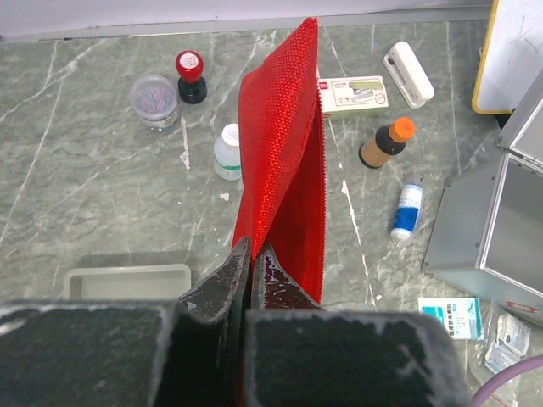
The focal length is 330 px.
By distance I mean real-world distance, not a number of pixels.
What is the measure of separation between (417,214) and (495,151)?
0.709 ft

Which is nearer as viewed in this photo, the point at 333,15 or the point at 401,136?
the point at 401,136

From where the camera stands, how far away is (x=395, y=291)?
476mm

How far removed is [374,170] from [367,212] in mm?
70

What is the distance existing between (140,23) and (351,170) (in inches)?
15.85

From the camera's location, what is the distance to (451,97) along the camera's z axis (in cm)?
57.0

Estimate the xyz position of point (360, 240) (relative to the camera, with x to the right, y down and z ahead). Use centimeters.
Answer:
(13.1, 5.1, 48.5)

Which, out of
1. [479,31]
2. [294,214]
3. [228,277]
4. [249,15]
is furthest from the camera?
[479,31]

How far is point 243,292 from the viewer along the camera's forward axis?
0.088 metres

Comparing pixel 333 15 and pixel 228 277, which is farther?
pixel 333 15

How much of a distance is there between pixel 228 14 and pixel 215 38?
0.050 metres

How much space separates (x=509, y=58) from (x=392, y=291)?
407mm

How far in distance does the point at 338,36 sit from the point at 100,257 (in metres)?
0.507

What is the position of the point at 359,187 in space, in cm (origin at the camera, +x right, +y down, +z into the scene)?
(13.4, -2.7, 50.4)

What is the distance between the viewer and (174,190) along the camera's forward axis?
1.508ft

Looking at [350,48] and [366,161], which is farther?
[350,48]

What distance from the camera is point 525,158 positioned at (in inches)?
16.37

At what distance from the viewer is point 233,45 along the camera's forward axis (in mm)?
526

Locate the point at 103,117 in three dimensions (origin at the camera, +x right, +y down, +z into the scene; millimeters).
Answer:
(-237, -125, 467)

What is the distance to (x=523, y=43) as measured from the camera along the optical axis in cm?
51.2

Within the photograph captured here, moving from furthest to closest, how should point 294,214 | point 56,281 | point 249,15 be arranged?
point 249,15 > point 56,281 > point 294,214

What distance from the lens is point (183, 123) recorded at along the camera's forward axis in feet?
1.587

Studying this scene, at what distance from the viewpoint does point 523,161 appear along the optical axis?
0.417 m
